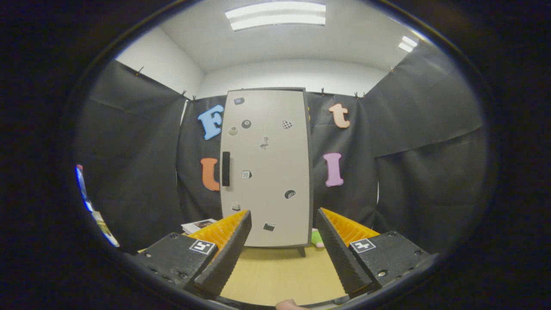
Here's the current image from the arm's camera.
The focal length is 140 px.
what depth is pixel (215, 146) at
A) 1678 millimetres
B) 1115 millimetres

B

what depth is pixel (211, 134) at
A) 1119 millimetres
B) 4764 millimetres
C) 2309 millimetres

A

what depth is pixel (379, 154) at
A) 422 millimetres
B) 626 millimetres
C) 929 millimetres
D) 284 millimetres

C

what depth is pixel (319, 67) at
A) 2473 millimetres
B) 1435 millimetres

B

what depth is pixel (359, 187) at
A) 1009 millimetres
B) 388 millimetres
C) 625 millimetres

A

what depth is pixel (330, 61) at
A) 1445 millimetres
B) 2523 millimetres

A

